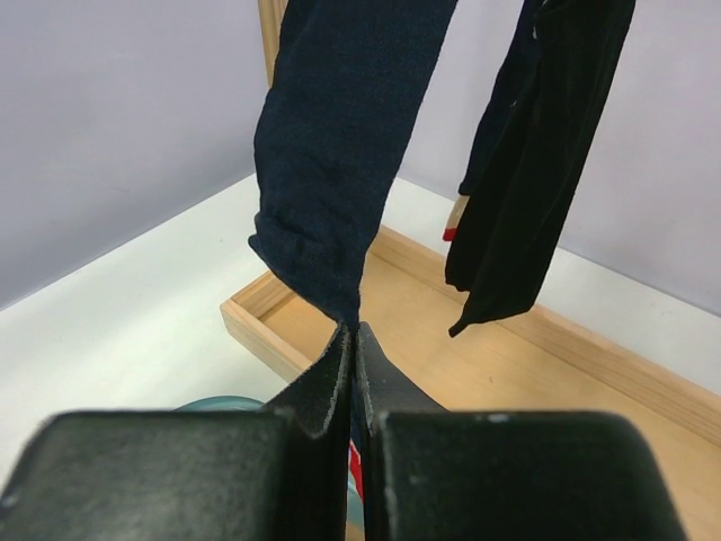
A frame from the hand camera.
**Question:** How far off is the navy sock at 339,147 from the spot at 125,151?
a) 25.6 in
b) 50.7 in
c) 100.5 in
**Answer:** a

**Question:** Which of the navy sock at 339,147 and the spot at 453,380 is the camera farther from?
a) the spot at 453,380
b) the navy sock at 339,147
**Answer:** a

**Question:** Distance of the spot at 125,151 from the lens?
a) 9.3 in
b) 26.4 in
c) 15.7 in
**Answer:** b

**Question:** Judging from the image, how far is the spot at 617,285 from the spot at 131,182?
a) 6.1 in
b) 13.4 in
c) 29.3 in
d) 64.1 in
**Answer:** c

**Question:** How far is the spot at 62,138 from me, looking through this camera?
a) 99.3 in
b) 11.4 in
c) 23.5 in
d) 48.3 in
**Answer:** c

